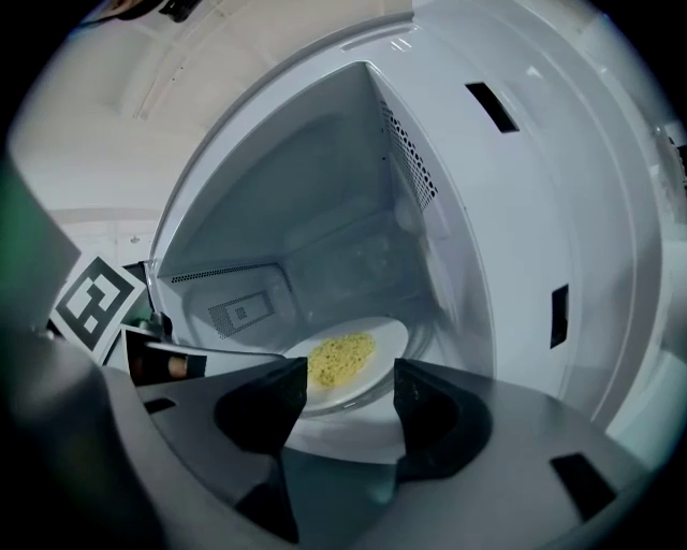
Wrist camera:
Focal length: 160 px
Between the spot at (247,254) and the plate at (385,349), the one that comes first in depth is the plate at (385,349).
Of the spot at (225,219) and the spot at (393,275), the camera is farther from the spot at (393,275).
The camera sees the spot at (213,252) at a depth of 0.170m.
